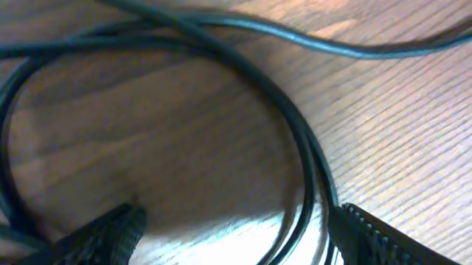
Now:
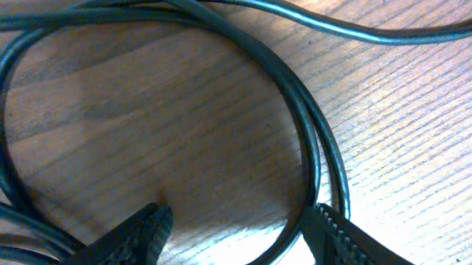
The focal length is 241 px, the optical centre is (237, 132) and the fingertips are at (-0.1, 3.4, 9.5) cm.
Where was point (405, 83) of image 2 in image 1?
[399, 99]
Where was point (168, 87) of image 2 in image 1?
[173, 112]
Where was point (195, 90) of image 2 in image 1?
[198, 114]
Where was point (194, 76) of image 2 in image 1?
[198, 101]
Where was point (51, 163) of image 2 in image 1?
[54, 185]
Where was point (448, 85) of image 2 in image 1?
[444, 95]
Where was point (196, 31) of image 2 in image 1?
[201, 59]
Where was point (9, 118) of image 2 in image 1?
[13, 141]
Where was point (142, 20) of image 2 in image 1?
[148, 49]
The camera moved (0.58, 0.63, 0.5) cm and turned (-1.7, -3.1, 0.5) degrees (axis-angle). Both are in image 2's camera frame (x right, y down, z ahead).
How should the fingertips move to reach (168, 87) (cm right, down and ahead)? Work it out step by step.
Match in image 1: (173, 112)
Lens distortion: small
Without the rotation = (173, 112) rotated by (1.7, 3.1, -0.5) degrees = (186, 106)
Disparity in y = 106 - 87 = 19 px
Pixels from centre = 106 - 132 = -26 px
Depth = (focal length * move down - pixels from centre * move ahead) / disparity = (241 * 0.63 - (-26) * 0.5) / 19 = (151.83 - (-13)) / 19 = 164.83 / 19 = 8.7 cm
Right of the camera = (x - centre x) * depth / focal length = (168 - 237) * 8.7 / 241 = -2.5 cm
Down from the camera = (y - centre y) * depth / focal length = (87 - 132) * 8.7 / 241 = -1.6 cm
From the fingertips = (right, down, depth) - fingertips = (-2.5, -1.6, 8.7) - (-0.1, 3.4, 9.5) = (-2.4, -5.0, -0.8) cm
Between the fingers? no
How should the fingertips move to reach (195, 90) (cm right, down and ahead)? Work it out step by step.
Match in image 1: (198, 114)
Lens distortion: small
Without the rotation = (198, 114) rotated by (1.7, 3.1, -0.5) degrees = (211, 107)
Disparity in y = 107 - 90 = 17 px
Pixels from centre = 107 - 132 = -25 px
Depth = (focal length * move down - pixels from centre * move ahead) / disparity = (241 * 0.63 - (-25) * 0.5) / 17 = (151.83 - (-12.5)) / 17 = 164.33 / 17 = 9.7 cm
Right of the camera = (x - centre x) * depth / focal length = (195 - 237) * 9.7 / 241 = -1.7 cm
Down from the camera = (y - centre y) * depth / focal length = (90 - 132) * 9.7 / 241 = -1.7 cm
From the fingertips = (right, down, depth) - fingertips = (-1.7, -1.7, 9.7) - (-0.1, 3.4, 9.5) = (-1.6, -5.1, 0.2) cm
Between the fingers? no
